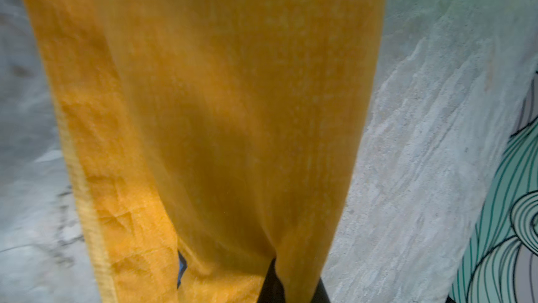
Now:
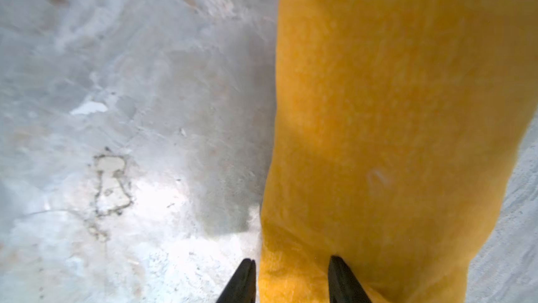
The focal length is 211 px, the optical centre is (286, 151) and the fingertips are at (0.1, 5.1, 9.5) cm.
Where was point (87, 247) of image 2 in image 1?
[51, 274]
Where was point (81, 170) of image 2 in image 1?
[44, 208]
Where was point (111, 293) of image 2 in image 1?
out of view
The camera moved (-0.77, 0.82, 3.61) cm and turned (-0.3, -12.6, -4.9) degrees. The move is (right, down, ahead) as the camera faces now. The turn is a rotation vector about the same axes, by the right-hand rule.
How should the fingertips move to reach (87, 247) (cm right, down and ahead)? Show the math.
Same point in image 1: (51, 274)
Lens distortion: small
Corrected for the turn = (51, 274) rotated by (0.3, 12.6, 4.9) degrees = (129, 235)
Parallax in x = 129 - 87 = 42 px
Pixels from centre = 129 - 286 = -157 px
Depth = (focal length × move right - pixels from centre × move ahead) / parallax = (211 × (-0.77) - (-157) × 3.61) / 42 = (-162.47 - (-566.77)) / 42 = 404.3 / 42 = 9.6 cm
Right of the camera ≈ -9.2 cm
Down from the camera ≈ 4.1 cm
From the fingertips = (right, down, depth) - fingertips = (-9.2, 4.1, 9.6) - (0.1, 5.1, 9.5) = (-9.3, -1.0, 0.1) cm
Would closing now pinch that exact spot? no
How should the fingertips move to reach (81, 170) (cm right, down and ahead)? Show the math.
Same point in image 1: (44, 208)
Lens distortion: small
Corrected for the turn = (44, 208) rotated by (0.3, 12.6, 4.9) degrees = (128, 181)
Parallax in x = 128 - 81 = 47 px
Pixels from centre = 128 - 286 = -158 px
Depth = (focal length × move right - pixels from centre × move ahead) / parallax = (211 × (-0.77) - (-158) × 3.61) / 47 = (-162.47 - (-570.38)) / 47 = 407.91 / 47 = 8.7 cm
Right of the camera = (x - centre x) × depth / focal length = (81 - 286) × 8.7 / 211 = -8.5 cm
Down from the camera = (y - centre y) × depth / focal length = (170 - 151) × 8.7 / 211 = 0.8 cm
From the fingertips = (right, down, depth) - fingertips = (-8.5, 0.8, 8.7) - (0.1, 5.1, 9.5) = (-8.6, -4.3, -0.8) cm
Would closing now pinch that exact spot? no
